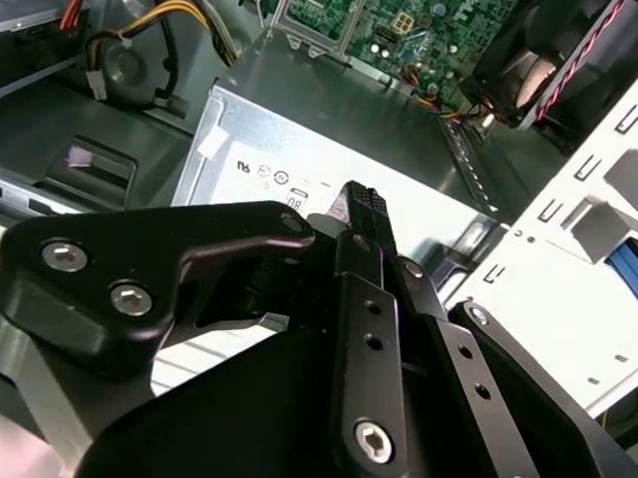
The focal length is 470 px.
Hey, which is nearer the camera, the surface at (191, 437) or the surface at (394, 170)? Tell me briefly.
It looks like the surface at (191, 437) is nearer.
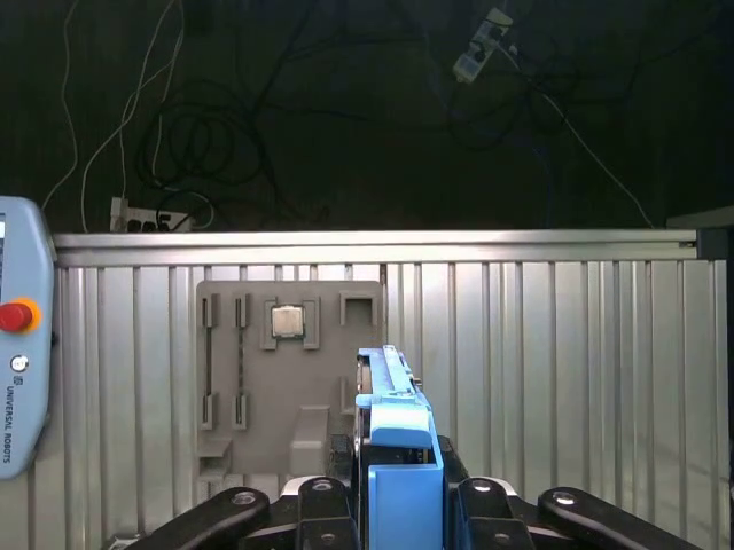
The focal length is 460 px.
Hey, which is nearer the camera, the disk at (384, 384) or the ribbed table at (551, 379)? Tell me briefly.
It looks like the disk is nearer.
